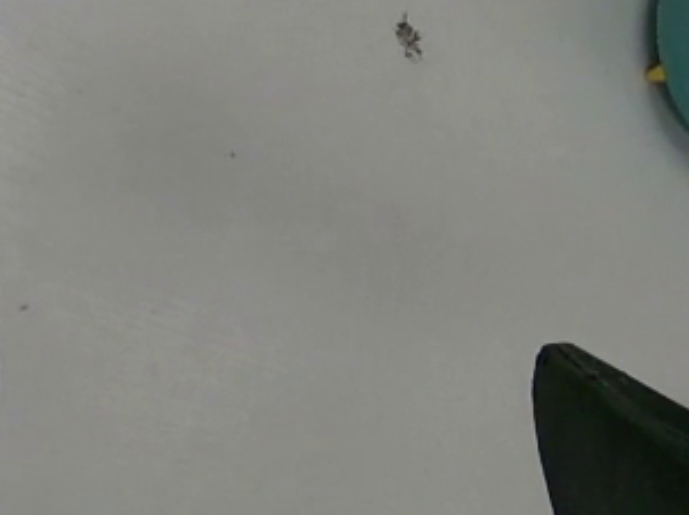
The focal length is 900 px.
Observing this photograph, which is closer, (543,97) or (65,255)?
(65,255)

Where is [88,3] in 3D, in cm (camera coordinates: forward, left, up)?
(36.1, 10.5, 10.4)

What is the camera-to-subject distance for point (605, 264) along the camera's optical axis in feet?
1.663

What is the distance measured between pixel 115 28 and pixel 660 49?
0.318 m

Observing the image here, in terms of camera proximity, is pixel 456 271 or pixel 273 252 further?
pixel 456 271

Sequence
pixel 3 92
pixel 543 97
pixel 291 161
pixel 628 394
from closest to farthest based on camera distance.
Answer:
1. pixel 628 394
2. pixel 3 92
3. pixel 291 161
4. pixel 543 97

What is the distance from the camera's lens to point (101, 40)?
36.3cm

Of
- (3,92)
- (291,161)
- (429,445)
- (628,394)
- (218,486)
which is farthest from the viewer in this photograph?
(429,445)

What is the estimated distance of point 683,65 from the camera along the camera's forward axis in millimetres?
510

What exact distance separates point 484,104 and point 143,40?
18.5cm

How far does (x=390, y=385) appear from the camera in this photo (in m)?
0.426

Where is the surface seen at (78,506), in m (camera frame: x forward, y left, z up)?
(0.344, 0.104, -0.098)

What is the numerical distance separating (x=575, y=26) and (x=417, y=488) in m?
0.270

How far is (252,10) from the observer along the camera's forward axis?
401 millimetres

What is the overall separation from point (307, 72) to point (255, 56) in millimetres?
27

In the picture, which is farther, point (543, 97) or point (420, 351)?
point (543, 97)

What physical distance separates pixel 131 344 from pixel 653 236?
31.8 centimetres

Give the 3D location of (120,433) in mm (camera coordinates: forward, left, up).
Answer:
(355, 90, -71)

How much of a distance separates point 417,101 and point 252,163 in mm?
98

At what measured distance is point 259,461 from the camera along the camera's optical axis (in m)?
0.387

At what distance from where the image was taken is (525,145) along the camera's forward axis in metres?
0.482

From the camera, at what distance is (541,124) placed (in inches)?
19.26

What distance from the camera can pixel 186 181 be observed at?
37.8 centimetres
